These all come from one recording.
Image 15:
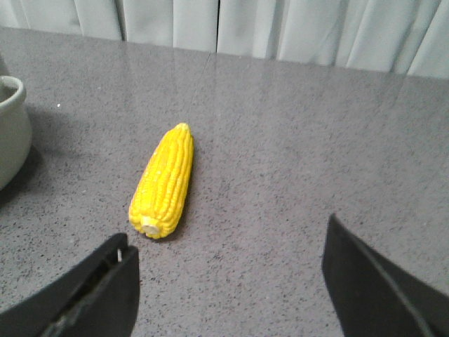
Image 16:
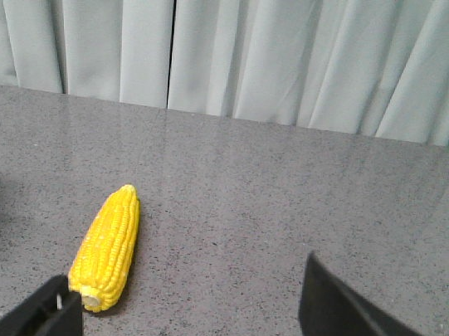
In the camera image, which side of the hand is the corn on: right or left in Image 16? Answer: left
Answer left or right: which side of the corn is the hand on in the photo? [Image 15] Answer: right
